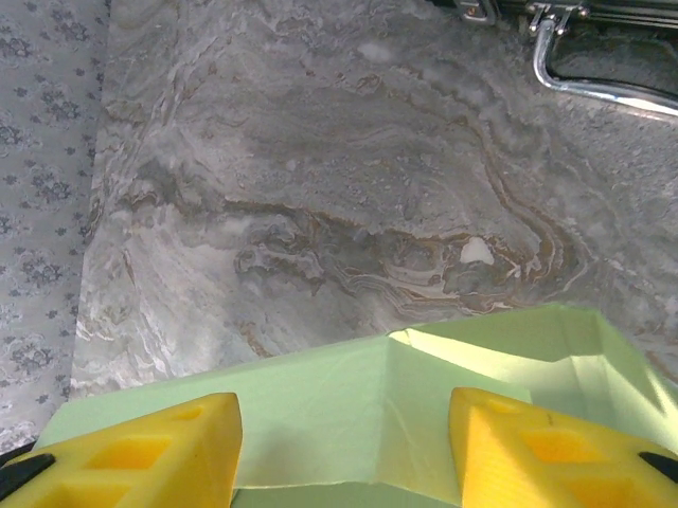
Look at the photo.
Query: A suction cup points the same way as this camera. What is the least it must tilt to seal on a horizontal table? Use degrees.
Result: 34
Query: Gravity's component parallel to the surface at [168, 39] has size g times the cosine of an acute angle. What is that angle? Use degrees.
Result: 90
